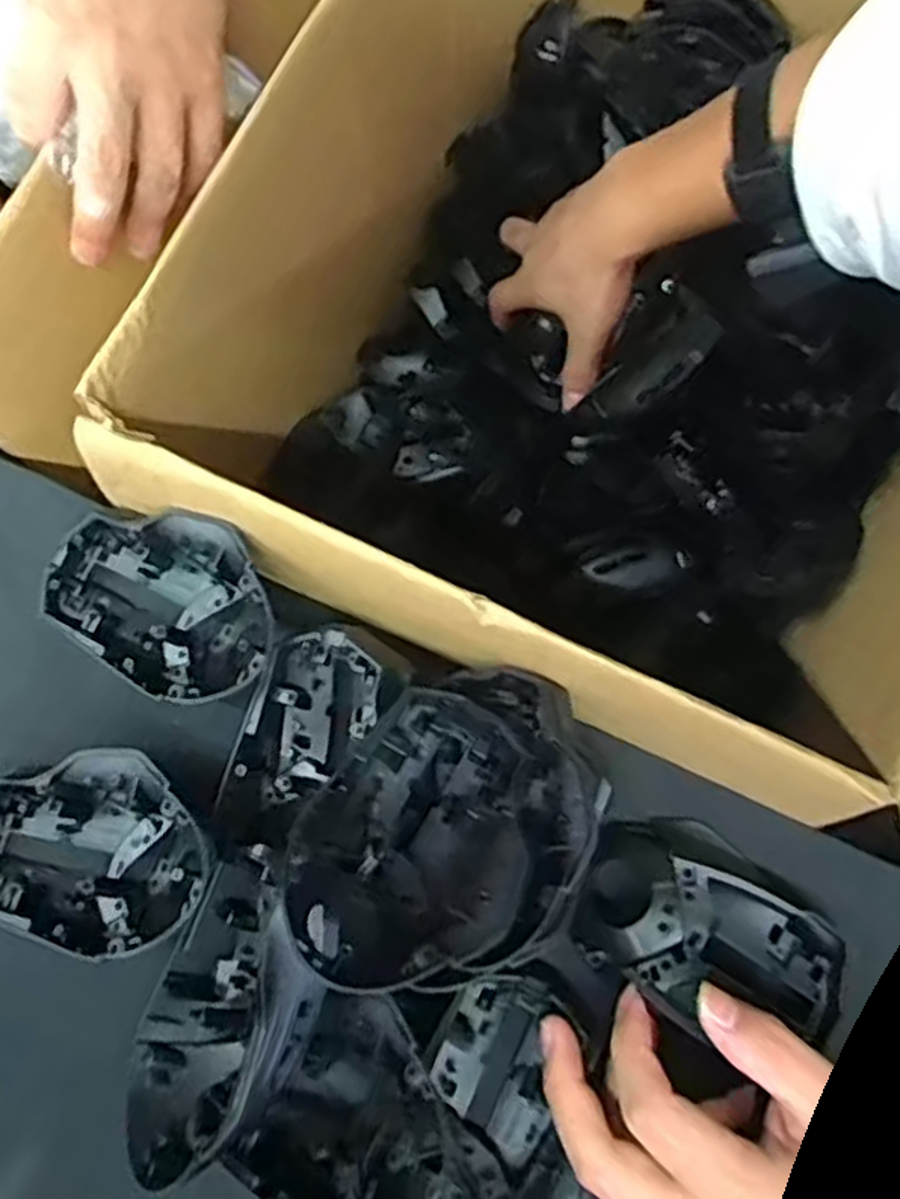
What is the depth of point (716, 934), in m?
0.355
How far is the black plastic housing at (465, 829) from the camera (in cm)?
34.7
